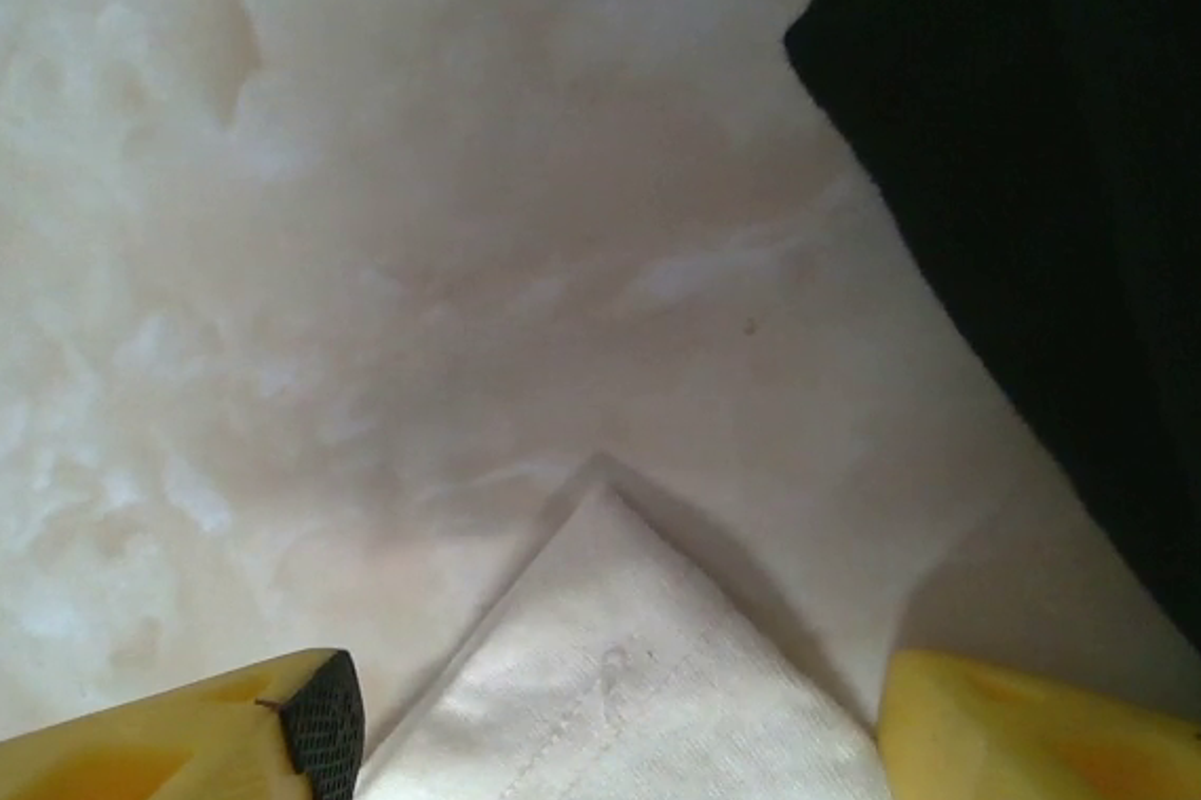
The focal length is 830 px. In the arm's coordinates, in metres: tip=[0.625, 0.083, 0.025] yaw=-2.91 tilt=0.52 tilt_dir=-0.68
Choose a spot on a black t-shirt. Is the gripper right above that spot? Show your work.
Black t-shirt: at (1102, 178)
Where the gripper would land: (644, 662)
Offset right in the image ≈ 0.043 m
Offset up in the image ≈ 0.051 m
Image right, in the arm's axes = (cos(yaw), sin(yaw)) = (cos(-2.91), sin(-2.91)) = (-0.973, -0.230)
Image up, in the arm's axes = (-sin(yaw), cos(yaw)) = (0.230, -0.973)
Move = offset right × image right + offset up × image up = 0.043 × (-0.973, -0.230) + 0.051 × (0.230, -0.973) = (-0.030, -0.060) m
New position = tip + move = (0.625, 0.083) + (-0.030, -0.060) = (0.595, 0.023) m
Length of the move = √((-0.030)² + (-0.060)²) = 0.067 m
Lined up (within 0.02 m)? 0.067 ≥ 0.02, so no
